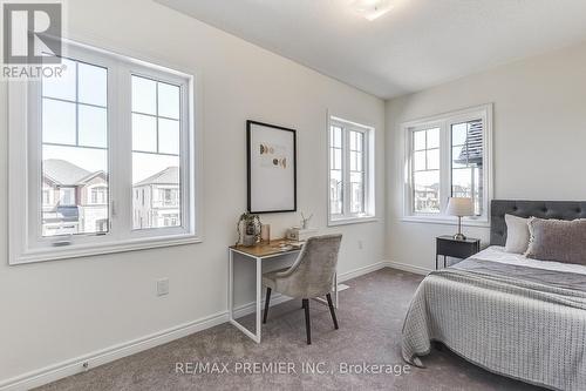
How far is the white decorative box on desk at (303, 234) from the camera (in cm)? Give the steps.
Edges: (285, 232), (316, 234)
True span ≈ 34.0 cm
Apparent span = √((316 − 285)² + (234 − 232)²) = 31 px
Focal length ≈ 280 px
Distance = focal length × true span / apparent span = 280 × 34.0 / 31 = 307.1 cm
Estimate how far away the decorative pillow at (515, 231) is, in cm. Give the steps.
Edges: (516, 215), (516, 254)
True span ≈ 38.5 cm
Apparent span = 254 − 215 = 39 px
Distance = focal length × true span / apparent span = 280 × 38.5 / 39 = 276.4 cm
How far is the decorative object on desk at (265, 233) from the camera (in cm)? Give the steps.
Edges: (266, 223), (265, 243)
True span ≈ 19.2 cm
Apparent span = √((266 − 265)² + (243 − 223)²) = 20 px
Distance = focal length × true span / apparent span = 280 × 19.2 / 20 = 268.8 cm
